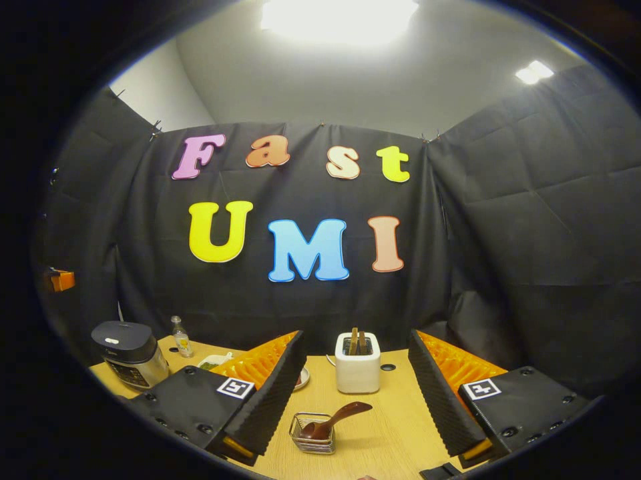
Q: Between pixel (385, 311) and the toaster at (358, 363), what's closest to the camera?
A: the toaster at (358, 363)
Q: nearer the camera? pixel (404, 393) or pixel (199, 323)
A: pixel (404, 393)
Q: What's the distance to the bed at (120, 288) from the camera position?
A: I don't see the bed anywhere in the frame.
